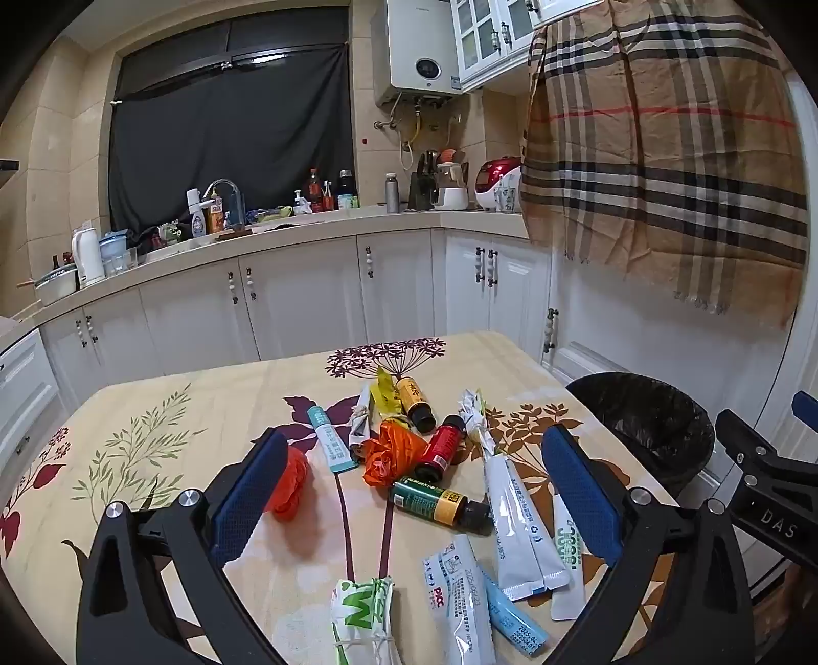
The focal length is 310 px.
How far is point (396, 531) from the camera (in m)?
0.195
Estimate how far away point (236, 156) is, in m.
1.280
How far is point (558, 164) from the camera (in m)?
0.549
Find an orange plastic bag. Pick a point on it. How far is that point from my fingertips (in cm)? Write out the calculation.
Where the fingertips would meet: pixel (413, 425), depth: about 13.1 cm
Orange plastic bag: pixel (396, 451), depth: about 22.9 cm
Forward = object depth - fingertip depth = 22.9 - 13.1 = 9.8 cm
Right of the fingertips: about -1.3 cm
Down from the fingertips: about 4.7 cm
Straight-line distance = sqrt(forward^2 + right^2 + down^2) = sqrt(9.8^2 + (-1.3)^2 + 4.7^2) = 10.9 cm
